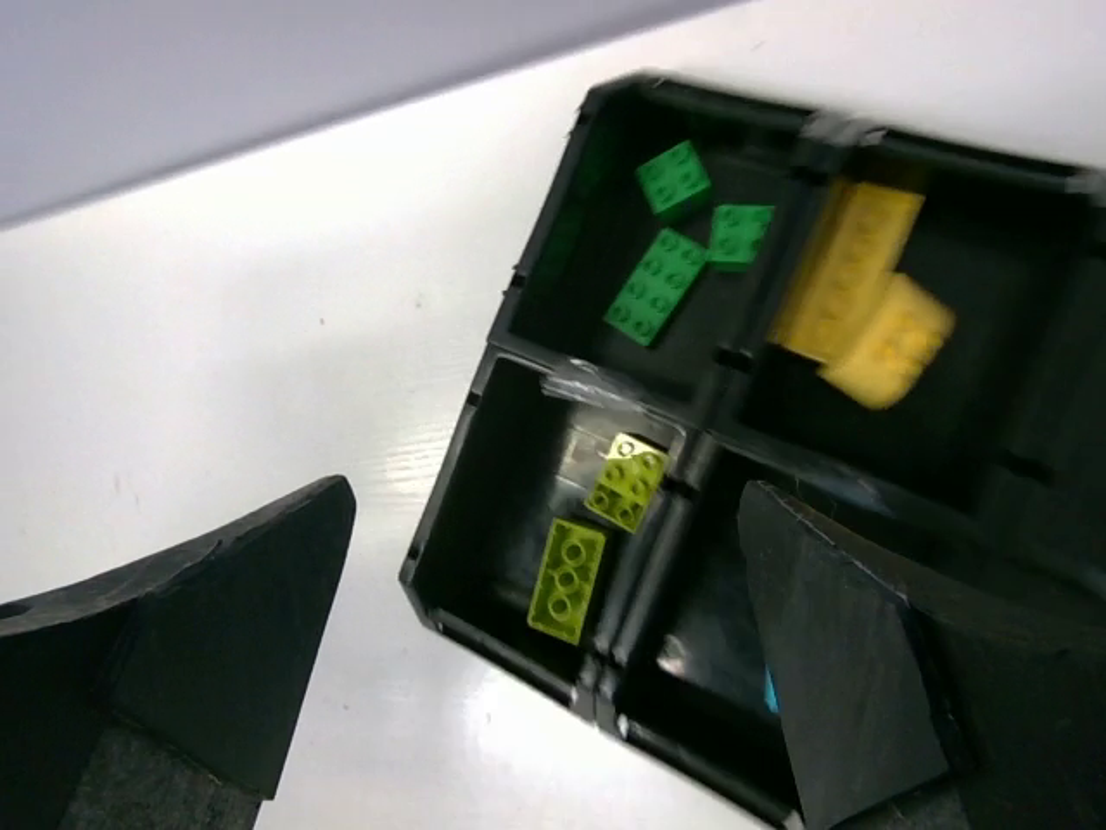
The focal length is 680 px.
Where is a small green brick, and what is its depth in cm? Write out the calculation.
Location: (674, 180)
Opposite edges: (644, 196), (702, 168)
Size in the image = sqrt((702 - 644)**2 + (196 - 168)**2) = 64 px
Real size ~ 3.5 cm
Depth = focal length * real size / size in the image = 680 * 3.5 / 64 = 37.2 cm
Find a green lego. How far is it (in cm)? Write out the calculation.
Location: (669, 267)
Opposite edges: (625, 332), (688, 239)
Size in the image = sqrt((688 - 625)**2 + (332 - 239)**2) = 112 px
Real size ~ 6.2 cm
Depth = focal length * real size / size in the image = 680 * 6.2 / 112 = 37.6 cm
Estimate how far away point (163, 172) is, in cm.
54.6
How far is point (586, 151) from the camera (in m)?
0.35
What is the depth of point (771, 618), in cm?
12.5
